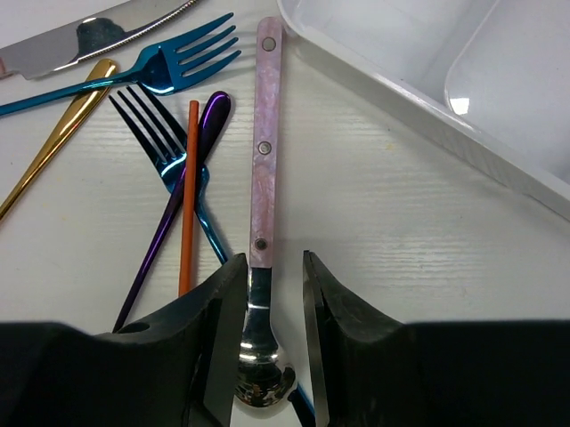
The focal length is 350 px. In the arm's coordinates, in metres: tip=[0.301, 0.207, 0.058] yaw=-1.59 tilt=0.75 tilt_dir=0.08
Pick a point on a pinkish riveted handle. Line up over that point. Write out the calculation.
Pinkish riveted handle: pixel (270, 28)
Where the gripper would land: (283, 244)
Error right in the picture ≈ -0.003 m
Error up in the picture ≈ 0.101 m
Picture right, in the arm's axes = (cos(yaw), sin(yaw)) = (cos(-1.59), sin(-1.59)) = (-0.019, -1.000)
Picture up, in the arm's axes = (-sin(yaw), cos(yaw)) = (1.000, -0.019)
Move = error right × picture right + error up × picture up = -0.003 × (-0.019, -1.000) + 0.101 × (1.000, -0.019) = (0.101, 0.001) m
Target = tip + move = (0.301, 0.207) + (0.101, 0.001) = (0.402, 0.208) m
Length of the move = √(0.101² + 0.001²) = 0.101 m
Lined up already (within 0.02 m)? 0.101 ≥ 0.02, so no
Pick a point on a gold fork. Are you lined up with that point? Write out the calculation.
Gold fork: pixel (84, 104)
Where the gripper would land: (283, 244)
Error right in the picture ≈ -0.098 m
Error up in the picture ≈ 0.072 m
Picture right, in the arm's axes = (cos(yaw), sin(yaw)) = (cos(-1.59), sin(-1.59)) = (-0.019, -1.000)
Picture up, in the arm's axes = (-sin(yaw), cos(yaw)) = (1.000, -0.019)
Move = error right × picture right + error up × picture up = -0.098 × (-0.019, -1.000) + 0.072 × (1.000, -0.019) = (0.074, 0.097) m
Target = tip + move = (0.301, 0.207) + (0.074, 0.097) = (0.375, 0.304) m
Length of the move = √(0.074² + 0.097²) = 0.122 m
Lined up (within 0.02 m)? 0.122 ≥ 0.02, so no
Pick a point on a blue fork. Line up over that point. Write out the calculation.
Blue fork: pixel (161, 67)
Where the gripper would land: (283, 244)
Error right in the picture ≈ -0.057 m
Error up in the picture ≈ 0.088 m
Picture right, in the arm's axes = (cos(yaw), sin(yaw)) = (cos(-1.59), sin(-1.59)) = (-0.019, -1.000)
Picture up, in the arm's axes = (-sin(yaw), cos(yaw)) = (1.000, -0.019)
Move = error right × picture right + error up × picture up = -0.057 × (-0.019, -1.000) + 0.088 × (1.000, -0.019) = (0.089, 0.055) m
Target = tip + move = (0.301, 0.207) + (0.089, 0.055) = (0.390, 0.262) m
Length of the move = √(0.089² + 0.055²) = 0.105 m
Lined up already (within 0.02 m)? 0.105 ≥ 0.02, so no
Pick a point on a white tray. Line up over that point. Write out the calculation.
White tray: pixel (469, 71)
Where the gripper would land: (283, 244)
Error right in the picture ≈ 0.086 m
Error up in the picture ≈ 0.082 m
Picture right, in the arm's axes = (cos(yaw), sin(yaw)) = (cos(-1.59), sin(-1.59)) = (-0.019, -1.000)
Picture up, in the arm's axes = (-sin(yaw), cos(yaw)) = (1.000, -0.019)
Move = error right × picture right + error up × picture up = 0.086 × (-0.019, -1.000) + 0.082 × (1.000, -0.019) = (0.080, -0.088) m
Target = tip + move = (0.301, 0.207) + (0.080, -0.088) = (0.381, 0.119) m
Length of the move = √(0.080² + (-0.088)²) = 0.119 m
Lined up already (within 0.02 m)? 0.119 ≥ 0.02, so no
